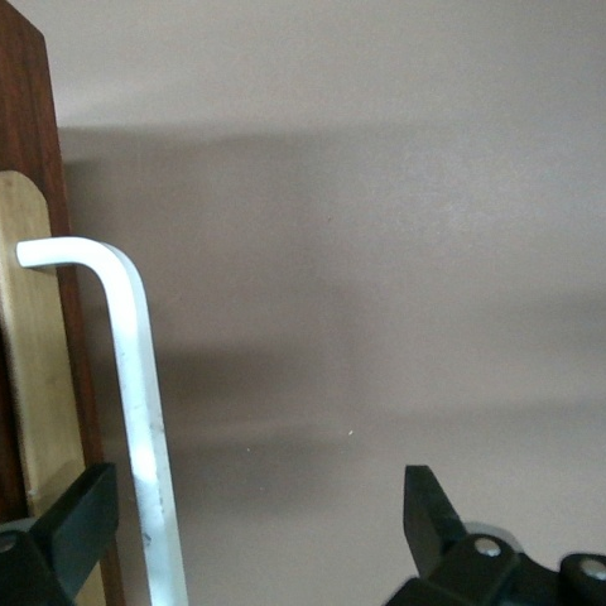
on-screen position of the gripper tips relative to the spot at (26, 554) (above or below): above
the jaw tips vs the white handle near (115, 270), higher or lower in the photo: lower
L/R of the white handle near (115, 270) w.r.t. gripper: left
